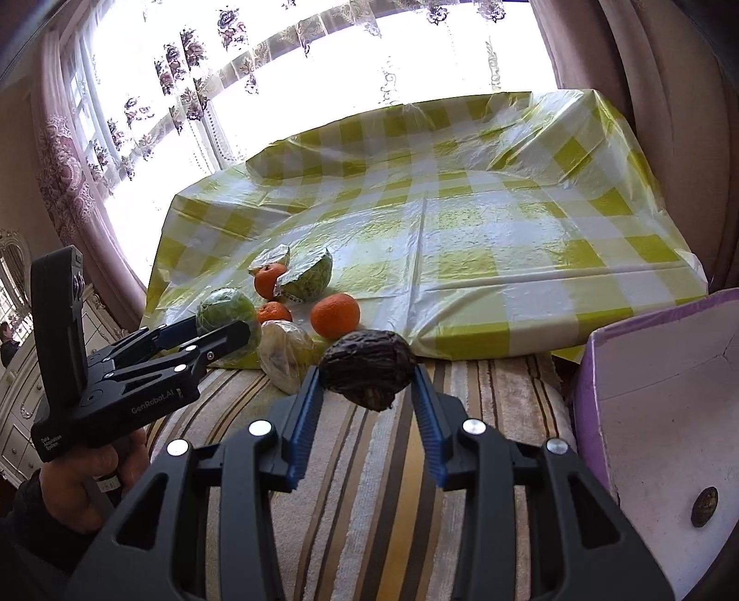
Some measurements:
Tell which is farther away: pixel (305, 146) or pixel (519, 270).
pixel (305, 146)
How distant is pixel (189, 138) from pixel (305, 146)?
approx. 0.433 metres
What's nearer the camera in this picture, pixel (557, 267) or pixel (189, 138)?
pixel (557, 267)
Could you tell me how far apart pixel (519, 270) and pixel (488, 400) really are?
approx. 0.131 metres
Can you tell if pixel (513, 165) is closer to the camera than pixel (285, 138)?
yes
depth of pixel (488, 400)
approx. 0.164 metres
